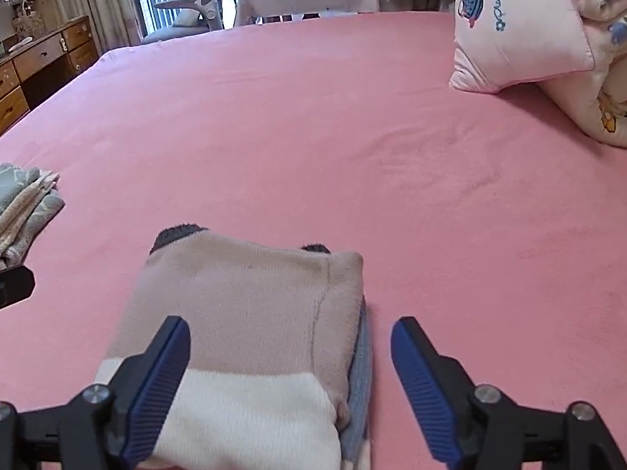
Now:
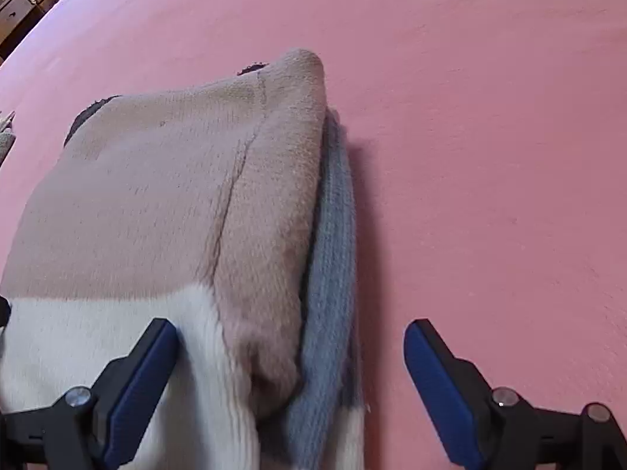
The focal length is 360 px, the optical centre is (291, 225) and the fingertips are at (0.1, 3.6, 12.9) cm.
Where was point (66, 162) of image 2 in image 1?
[168, 271]
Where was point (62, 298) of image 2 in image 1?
[198, 369]
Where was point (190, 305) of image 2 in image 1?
[306, 382]
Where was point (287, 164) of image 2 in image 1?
[345, 321]
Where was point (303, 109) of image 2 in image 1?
[354, 292]
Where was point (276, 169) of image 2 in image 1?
[339, 322]
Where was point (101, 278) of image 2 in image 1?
[232, 361]
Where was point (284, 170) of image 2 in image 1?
[343, 324]
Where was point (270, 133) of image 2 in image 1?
[335, 301]
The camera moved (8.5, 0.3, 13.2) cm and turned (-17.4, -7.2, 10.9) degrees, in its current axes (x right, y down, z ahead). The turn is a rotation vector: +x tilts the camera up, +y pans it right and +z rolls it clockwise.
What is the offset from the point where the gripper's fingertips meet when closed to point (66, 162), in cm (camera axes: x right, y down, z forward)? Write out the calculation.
In image 1: (168, 271)
Lens distortion: too large to triangulate
Depth: about 22.1 cm
Right of the camera: about -16.3 cm
Down from the camera: about -4.6 cm
From the fingertips = (right, down, depth) - fingertips = (-16.3, -4.6, 22.1) - (0.1, 3.6, 12.9) = (-16.4, -8.2, 9.2) cm
Between the fingers? no
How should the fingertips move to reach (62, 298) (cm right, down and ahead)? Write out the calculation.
In image 1: (198, 369)
Lens distortion: too large to triangulate
Depth: about 14.2 cm
Right of the camera: about -10.7 cm
Down from the camera: about 3.4 cm
From the fingertips = (right, down, depth) - fingertips = (-10.7, 3.4, 14.2) - (0.1, 3.6, 12.9) = (-10.8, -0.2, 1.3) cm
Between the fingers? no
